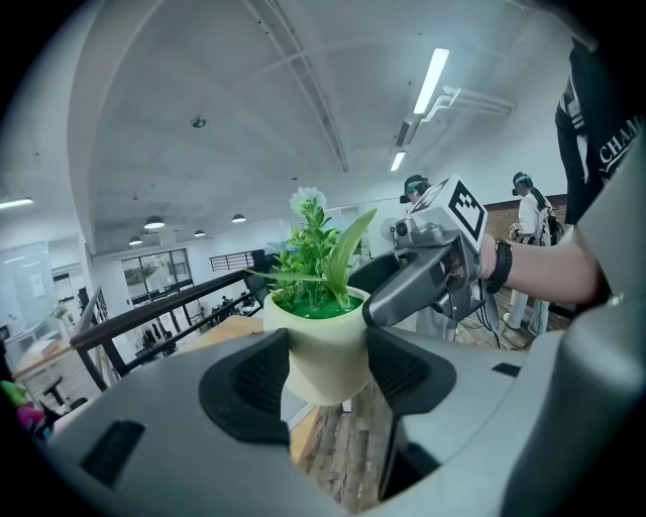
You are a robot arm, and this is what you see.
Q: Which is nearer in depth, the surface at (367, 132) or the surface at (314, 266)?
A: the surface at (314, 266)
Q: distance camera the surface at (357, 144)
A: ~11.7ft
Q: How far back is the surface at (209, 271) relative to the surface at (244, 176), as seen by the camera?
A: ~7.7ft
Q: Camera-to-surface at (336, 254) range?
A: ~0.3ft
